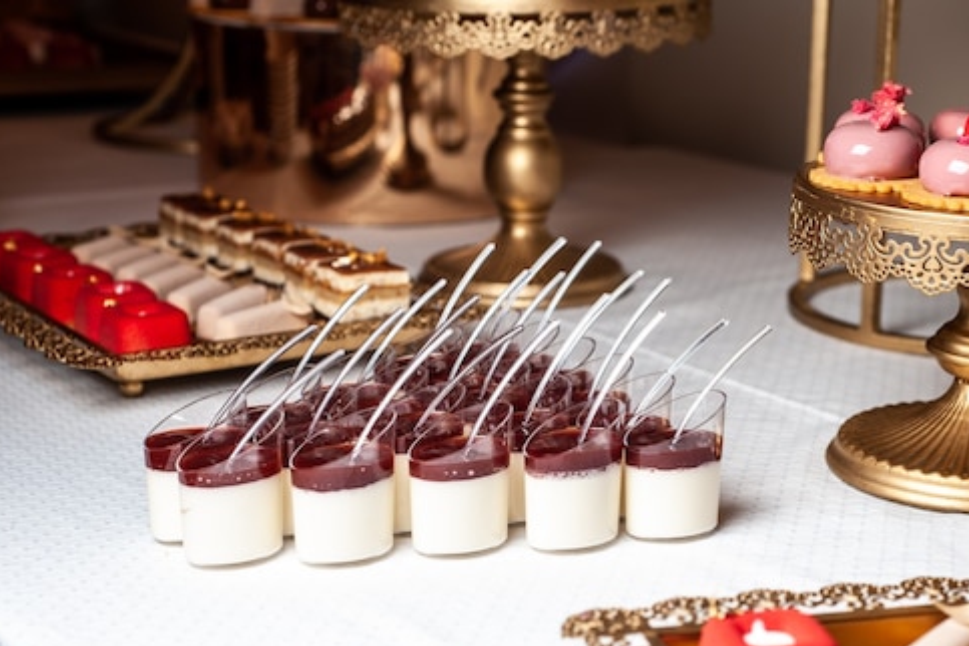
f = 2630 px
Prompt: Give me the range from the camera to the glass dessert cup at (169, 460). Use a full sentence.
Response: The estimated depth of the glass dessert cup at (169, 460) from the camera is 4.0 ft.

Prompt: Tell me whether the spot at pixel (917, 380) is closer to the camera than the spot at pixel (548, 450). Reply YES or NO.
Response: NO

Prompt: Estimate how far from the lens the dessert shot glass at (233, 492) is. Use a full sentence.
Response: Relative to the camera, the dessert shot glass at (233, 492) sits at a depth of 4.0 ft.

Prompt: From the camera, how far is the spot at pixel (562, 392)? Use a full sentence.
Response: The z-distance from the camera to the spot at pixel (562, 392) is 4.3 ft.

